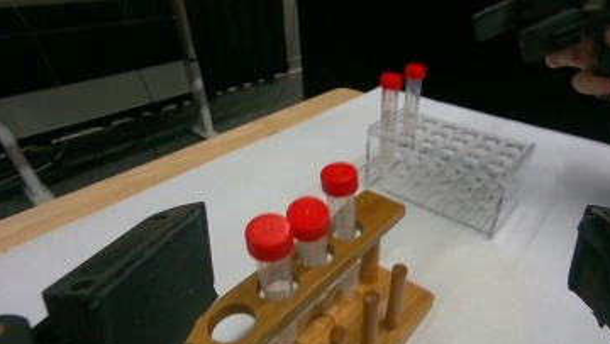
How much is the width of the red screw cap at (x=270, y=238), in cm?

~2.0 cm

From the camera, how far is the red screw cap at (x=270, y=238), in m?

~0.158 m

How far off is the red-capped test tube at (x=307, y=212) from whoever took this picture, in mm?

~177 mm

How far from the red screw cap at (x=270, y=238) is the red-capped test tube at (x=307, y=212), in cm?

~2.6 cm

